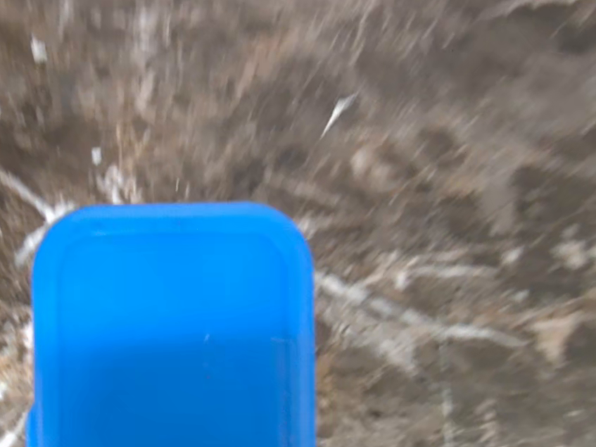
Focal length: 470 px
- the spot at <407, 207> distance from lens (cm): 20.1
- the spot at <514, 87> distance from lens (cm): 21.6
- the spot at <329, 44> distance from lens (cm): 21.5
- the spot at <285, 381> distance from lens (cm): 7.8
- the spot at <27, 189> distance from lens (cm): 18.8
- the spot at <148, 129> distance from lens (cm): 19.9
